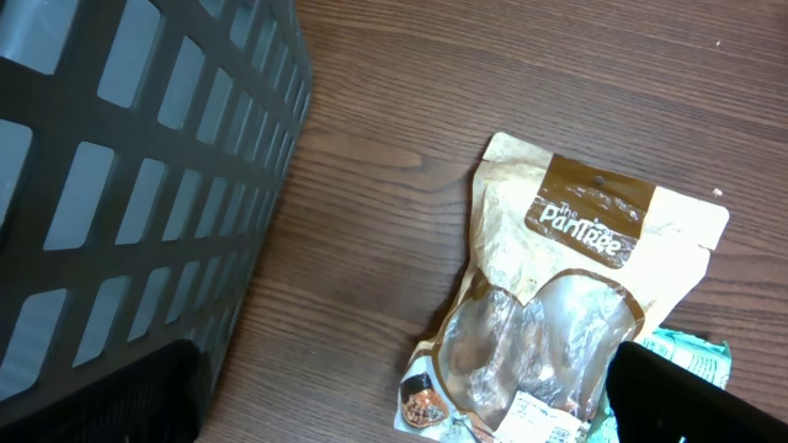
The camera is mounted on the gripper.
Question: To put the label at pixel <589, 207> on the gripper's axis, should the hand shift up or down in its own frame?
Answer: Down.

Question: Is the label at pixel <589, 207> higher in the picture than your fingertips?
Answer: Yes.

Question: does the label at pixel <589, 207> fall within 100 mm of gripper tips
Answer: No.

